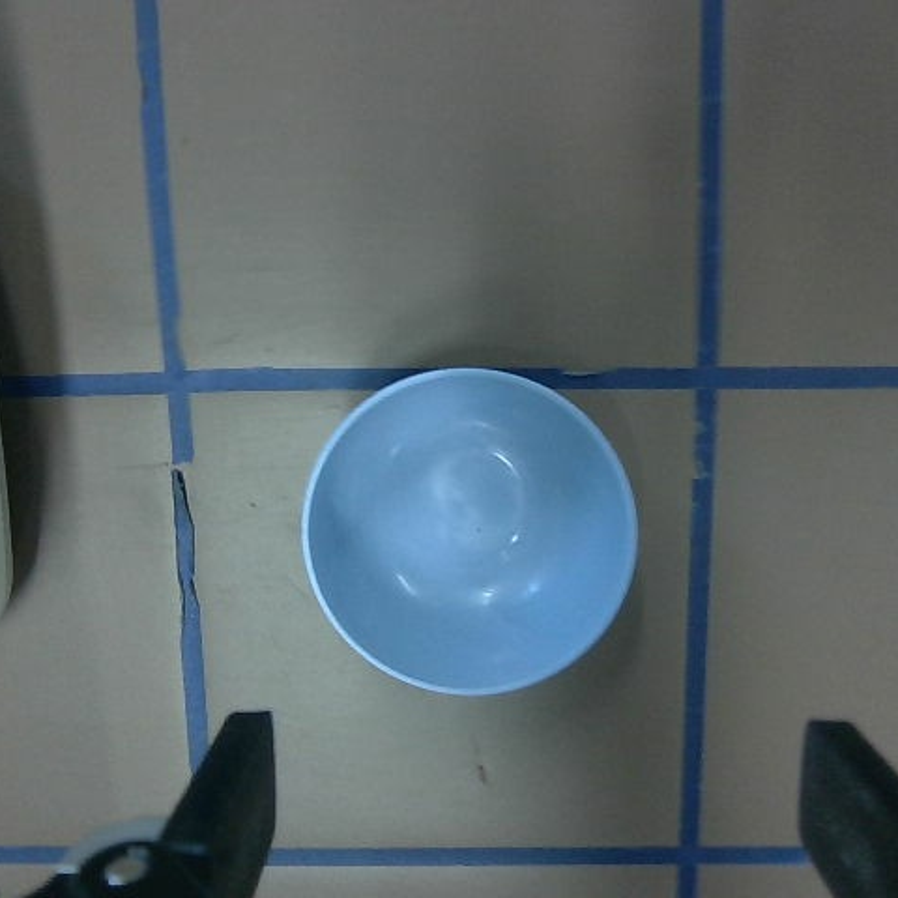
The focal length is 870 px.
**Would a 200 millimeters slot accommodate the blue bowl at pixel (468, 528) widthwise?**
yes

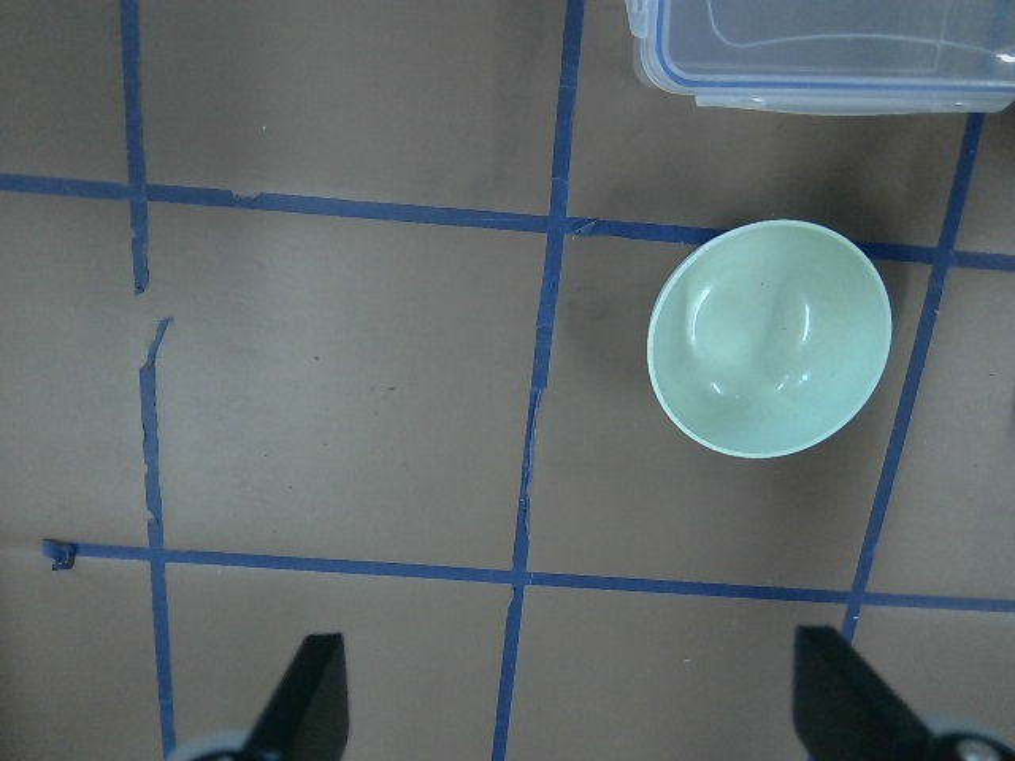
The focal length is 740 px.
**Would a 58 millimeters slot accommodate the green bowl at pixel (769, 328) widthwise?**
no

